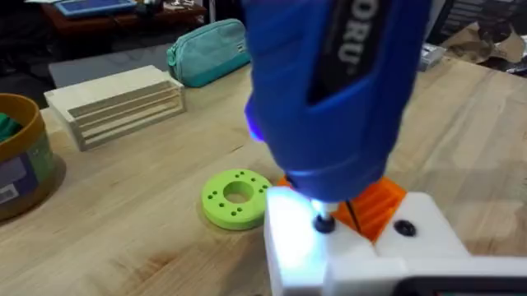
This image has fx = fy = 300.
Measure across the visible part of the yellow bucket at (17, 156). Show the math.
True span ≈ 13.3 cm
Opposite edges: (27, 99), (27, 209)
Span in the image = 209 − 99 = 110 px
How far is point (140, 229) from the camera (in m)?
0.339
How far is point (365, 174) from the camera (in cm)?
11.9
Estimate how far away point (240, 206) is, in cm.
34.8
